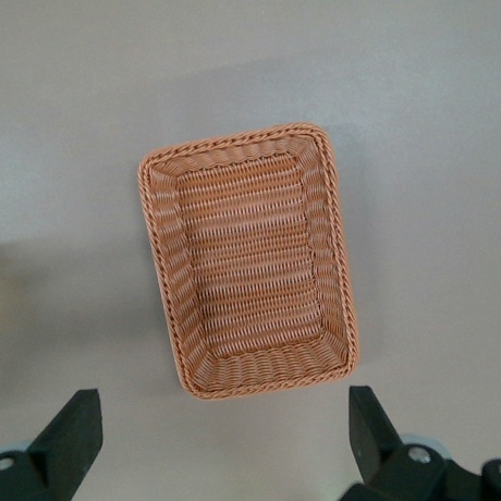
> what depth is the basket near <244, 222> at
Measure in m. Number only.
0.591
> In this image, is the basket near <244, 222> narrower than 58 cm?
yes
